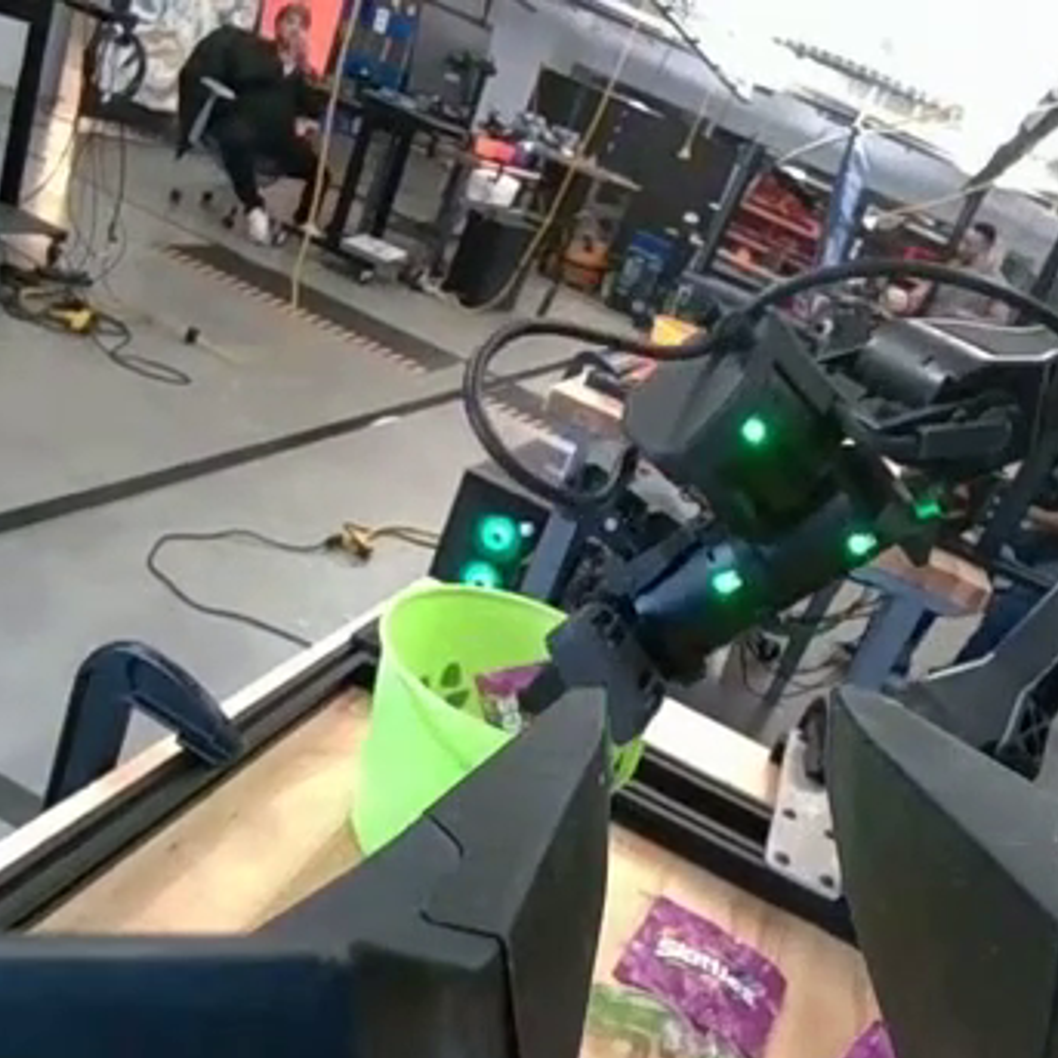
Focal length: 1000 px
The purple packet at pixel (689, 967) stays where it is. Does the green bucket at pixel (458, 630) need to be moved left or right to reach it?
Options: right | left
right
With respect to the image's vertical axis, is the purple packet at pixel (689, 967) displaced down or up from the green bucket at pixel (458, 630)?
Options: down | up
down
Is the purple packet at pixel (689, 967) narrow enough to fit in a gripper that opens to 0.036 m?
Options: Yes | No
No
